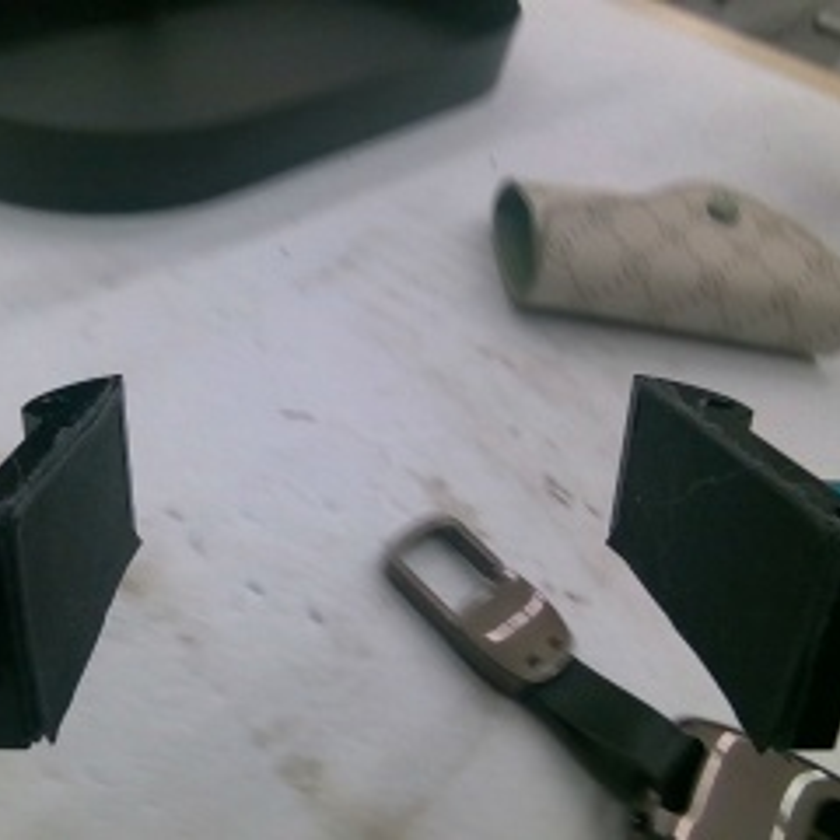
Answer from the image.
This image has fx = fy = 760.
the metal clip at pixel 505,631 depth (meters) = 0.159
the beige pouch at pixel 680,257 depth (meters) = 0.228
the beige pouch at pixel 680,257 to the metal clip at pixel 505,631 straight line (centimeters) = 13.6
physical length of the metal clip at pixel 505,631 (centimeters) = 4.3
